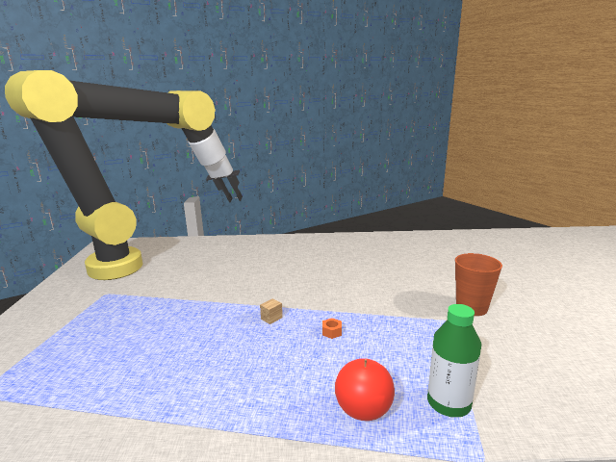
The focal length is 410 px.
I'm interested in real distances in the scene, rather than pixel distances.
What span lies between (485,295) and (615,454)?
28.9cm

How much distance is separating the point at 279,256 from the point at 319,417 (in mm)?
508

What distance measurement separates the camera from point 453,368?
0.492m

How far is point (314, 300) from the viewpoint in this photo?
79.3cm

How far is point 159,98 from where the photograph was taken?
89.7 centimetres

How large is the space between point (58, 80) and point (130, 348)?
49.1 centimetres

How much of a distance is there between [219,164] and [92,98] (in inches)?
13.40

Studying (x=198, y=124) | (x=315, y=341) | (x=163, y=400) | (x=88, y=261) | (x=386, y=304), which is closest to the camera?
(x=163, y=400)

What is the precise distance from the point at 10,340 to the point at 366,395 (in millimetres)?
608

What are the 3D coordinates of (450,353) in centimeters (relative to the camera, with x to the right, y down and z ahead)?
(17.1, 14.6, 48.8)

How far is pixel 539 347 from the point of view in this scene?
64.5 centimetres

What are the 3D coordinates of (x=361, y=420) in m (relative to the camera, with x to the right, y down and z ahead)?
(0.065, 0.230, 0.497)

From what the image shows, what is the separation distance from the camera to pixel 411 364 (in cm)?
61.3

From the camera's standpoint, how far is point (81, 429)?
20.09 inches

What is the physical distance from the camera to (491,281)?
700mm

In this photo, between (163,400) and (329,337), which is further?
(329,337)

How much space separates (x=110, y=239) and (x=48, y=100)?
289mm

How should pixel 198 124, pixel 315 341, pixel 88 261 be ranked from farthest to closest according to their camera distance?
pixel 198 124 > pixel 88 261 > pixel 315 341

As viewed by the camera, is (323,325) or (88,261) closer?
(323,325)

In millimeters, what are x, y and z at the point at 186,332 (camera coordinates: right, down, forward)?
(-209, 174, 700)

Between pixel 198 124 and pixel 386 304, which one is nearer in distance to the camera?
pixel 386 304

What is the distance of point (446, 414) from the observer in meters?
0.519

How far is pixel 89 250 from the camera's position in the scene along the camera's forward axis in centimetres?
104.6
